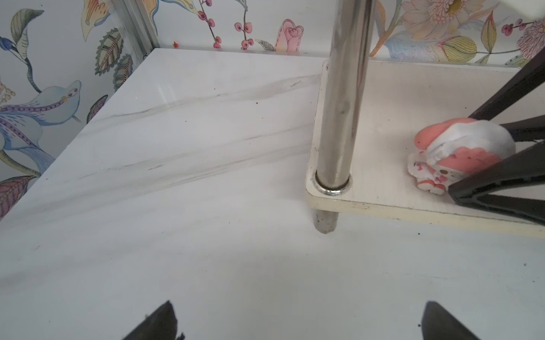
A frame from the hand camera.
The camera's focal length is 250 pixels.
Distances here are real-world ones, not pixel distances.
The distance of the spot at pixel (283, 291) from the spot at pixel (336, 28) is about 7 in.
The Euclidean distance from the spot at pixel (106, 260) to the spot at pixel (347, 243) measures 9 in.
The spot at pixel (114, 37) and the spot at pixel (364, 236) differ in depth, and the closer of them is the spot at pixel (364, 236).
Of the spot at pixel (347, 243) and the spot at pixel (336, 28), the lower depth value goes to the spot at pixel (336, 28).
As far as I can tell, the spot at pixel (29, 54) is 14 in from the camera.
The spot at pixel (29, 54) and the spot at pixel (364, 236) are 18 in apart.
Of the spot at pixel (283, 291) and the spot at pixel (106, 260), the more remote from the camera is the spot at pixel (106, 260).
